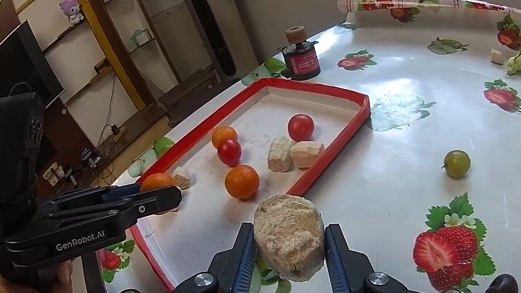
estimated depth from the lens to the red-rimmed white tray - 0.253 m
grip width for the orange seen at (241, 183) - 0.036 m
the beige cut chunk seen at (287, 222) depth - 0.110 m
